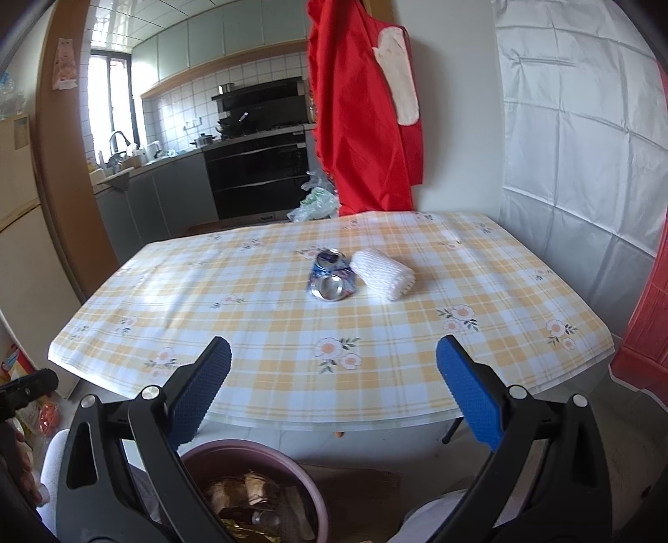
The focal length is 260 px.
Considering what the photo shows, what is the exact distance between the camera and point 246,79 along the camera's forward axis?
1.977 metres

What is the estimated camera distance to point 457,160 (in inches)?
25.57

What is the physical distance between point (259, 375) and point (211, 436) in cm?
61.3

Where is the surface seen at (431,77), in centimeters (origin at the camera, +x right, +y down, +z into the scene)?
(26.3, -52.2, 52.4)

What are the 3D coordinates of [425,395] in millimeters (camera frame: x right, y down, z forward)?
(104, 147, 256)

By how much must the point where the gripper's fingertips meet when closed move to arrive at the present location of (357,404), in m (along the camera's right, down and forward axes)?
(0.024, 0.117, 0.131)

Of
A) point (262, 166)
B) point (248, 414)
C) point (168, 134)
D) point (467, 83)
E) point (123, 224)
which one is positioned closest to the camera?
point (248, 414)

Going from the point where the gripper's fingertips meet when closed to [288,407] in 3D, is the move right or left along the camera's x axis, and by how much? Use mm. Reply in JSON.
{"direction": "left", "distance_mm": 55}

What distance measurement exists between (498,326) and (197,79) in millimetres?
3129

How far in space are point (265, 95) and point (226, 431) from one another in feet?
8.465

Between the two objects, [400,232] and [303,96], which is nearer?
[400,232]

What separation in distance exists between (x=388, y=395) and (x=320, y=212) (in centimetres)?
118.8

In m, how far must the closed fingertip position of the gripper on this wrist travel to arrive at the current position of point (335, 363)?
0.204

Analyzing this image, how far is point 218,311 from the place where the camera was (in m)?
0.425

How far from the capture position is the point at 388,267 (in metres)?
0.408

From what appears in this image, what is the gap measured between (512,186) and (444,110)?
1.047ft

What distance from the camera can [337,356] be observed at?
32.4cm

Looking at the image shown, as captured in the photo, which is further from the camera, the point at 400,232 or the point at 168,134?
the point at 168,134

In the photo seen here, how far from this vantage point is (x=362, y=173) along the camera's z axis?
677mm

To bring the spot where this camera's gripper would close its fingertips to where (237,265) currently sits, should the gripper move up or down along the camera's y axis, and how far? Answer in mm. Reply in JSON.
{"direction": "up", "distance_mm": 42}

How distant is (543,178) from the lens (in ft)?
1.731

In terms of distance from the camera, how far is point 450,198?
71.2 cm

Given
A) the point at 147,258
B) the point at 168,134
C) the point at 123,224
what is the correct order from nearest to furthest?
the point at 147,258, the point at 123,224, the point at 168,134

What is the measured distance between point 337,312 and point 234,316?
17.5cm

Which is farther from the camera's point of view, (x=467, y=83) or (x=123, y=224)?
(x=123, y=224)

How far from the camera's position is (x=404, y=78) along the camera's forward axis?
0.495 m

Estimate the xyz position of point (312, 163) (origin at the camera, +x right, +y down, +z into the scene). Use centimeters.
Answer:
(-17.6, -83.5, 195.2)
